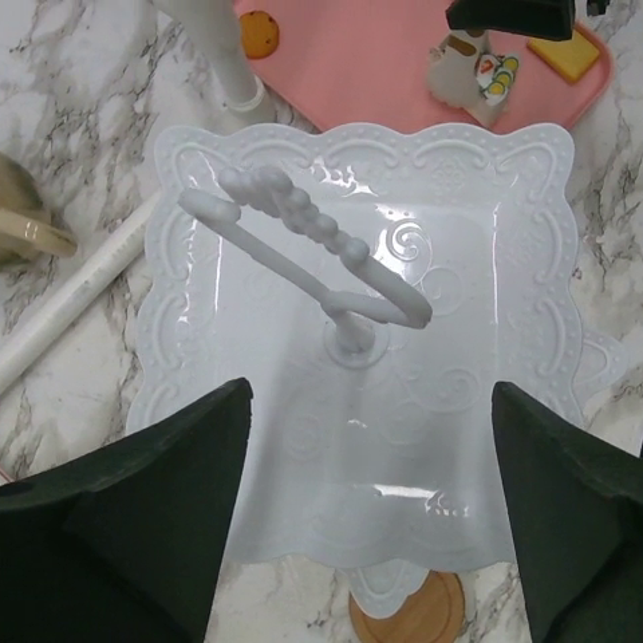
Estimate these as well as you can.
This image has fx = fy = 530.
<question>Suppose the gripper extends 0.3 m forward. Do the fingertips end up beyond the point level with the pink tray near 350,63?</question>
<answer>No</answer>
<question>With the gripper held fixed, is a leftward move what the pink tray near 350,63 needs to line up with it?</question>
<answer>No</answer>
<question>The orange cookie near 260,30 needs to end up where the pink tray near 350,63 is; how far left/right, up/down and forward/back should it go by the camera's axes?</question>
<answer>Right 0.079 m, down 0.030 m, forward 0.001 m</answer>
